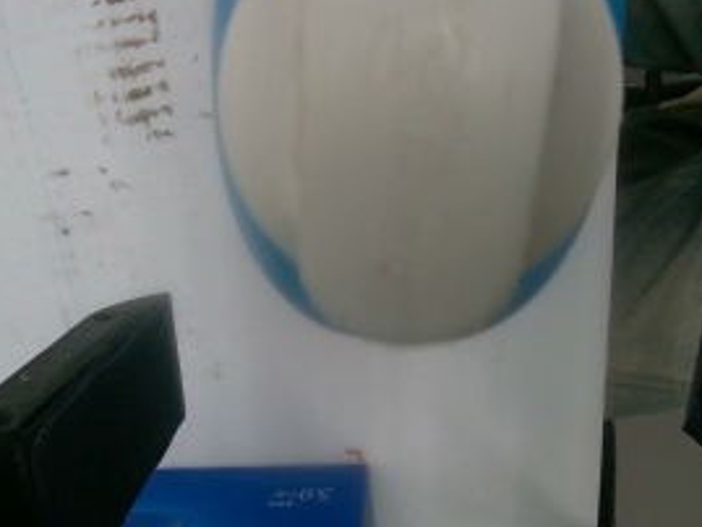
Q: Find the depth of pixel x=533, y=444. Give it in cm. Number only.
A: 32.7
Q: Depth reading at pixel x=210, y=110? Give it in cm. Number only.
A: 29.2
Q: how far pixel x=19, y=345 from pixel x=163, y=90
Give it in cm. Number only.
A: 17.4
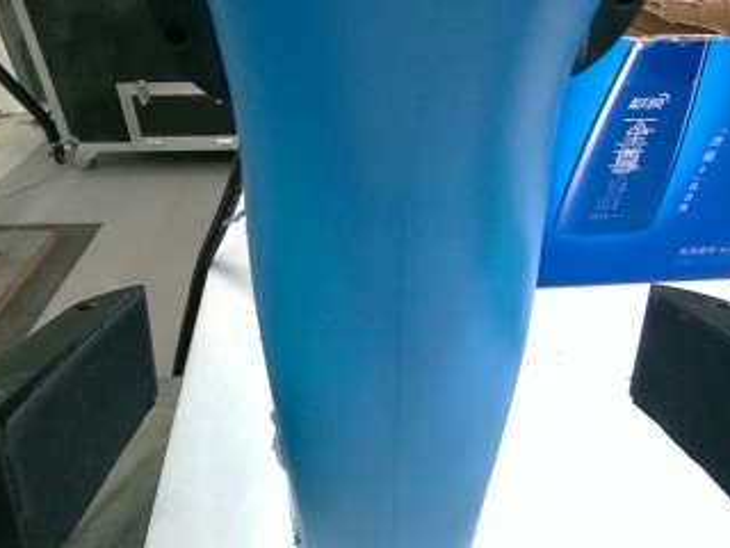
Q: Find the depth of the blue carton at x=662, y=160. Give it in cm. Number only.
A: 29.7
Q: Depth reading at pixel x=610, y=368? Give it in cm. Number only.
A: 29.4
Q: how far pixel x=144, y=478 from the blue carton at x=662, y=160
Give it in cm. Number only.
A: 36.7
